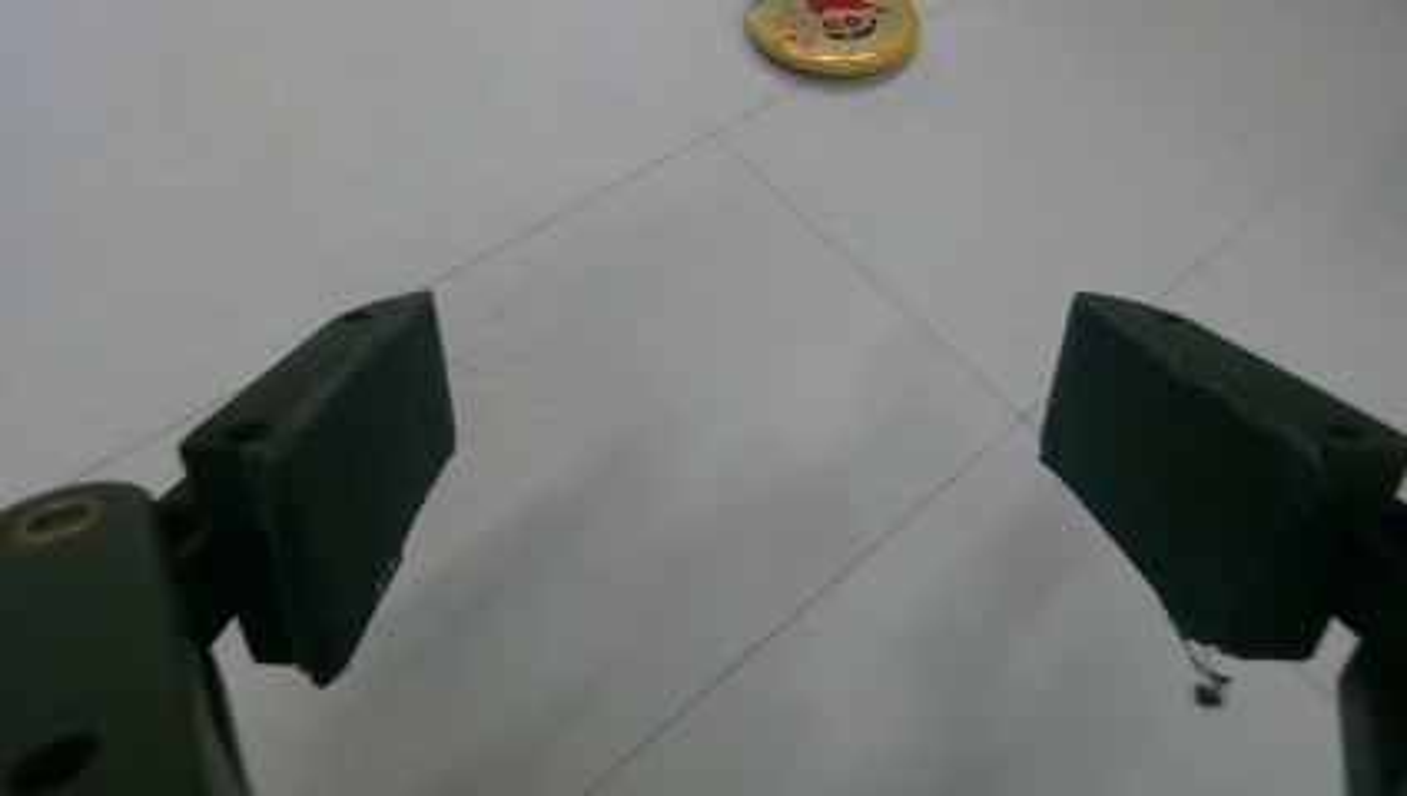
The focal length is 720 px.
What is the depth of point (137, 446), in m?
0.126
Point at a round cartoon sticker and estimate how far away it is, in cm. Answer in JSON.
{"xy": [834, 38], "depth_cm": 17.4}
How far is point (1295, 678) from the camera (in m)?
0.112
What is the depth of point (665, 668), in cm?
11.1
